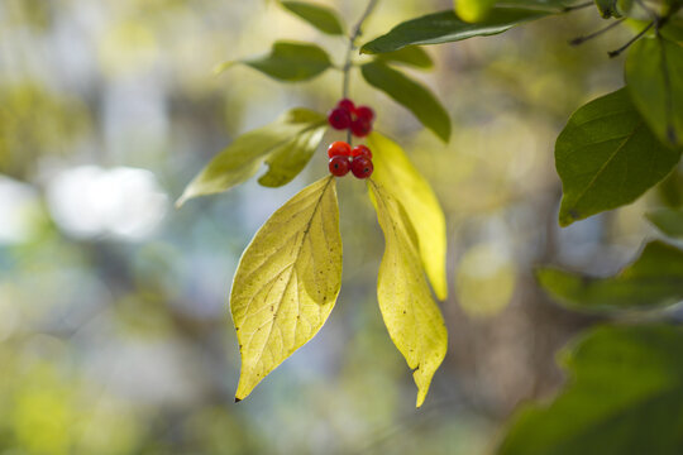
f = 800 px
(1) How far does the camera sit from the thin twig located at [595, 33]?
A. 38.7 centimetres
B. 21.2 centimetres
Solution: B
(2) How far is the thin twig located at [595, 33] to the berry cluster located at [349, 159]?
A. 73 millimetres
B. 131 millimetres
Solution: A
